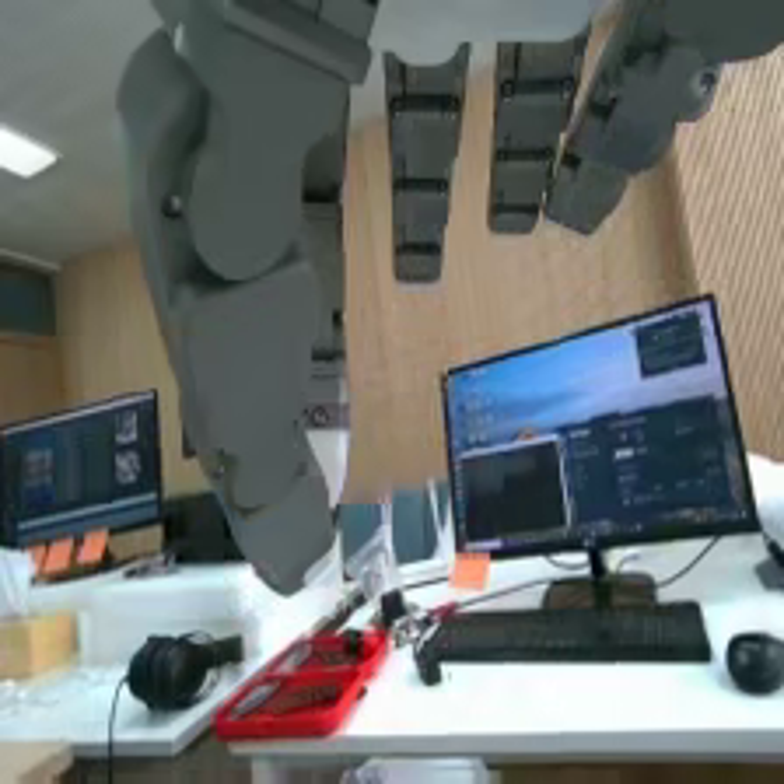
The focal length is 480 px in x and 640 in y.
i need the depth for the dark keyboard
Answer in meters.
0.709 m

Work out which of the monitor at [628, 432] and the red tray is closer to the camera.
the red tray

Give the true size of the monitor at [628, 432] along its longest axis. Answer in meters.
0.534 m

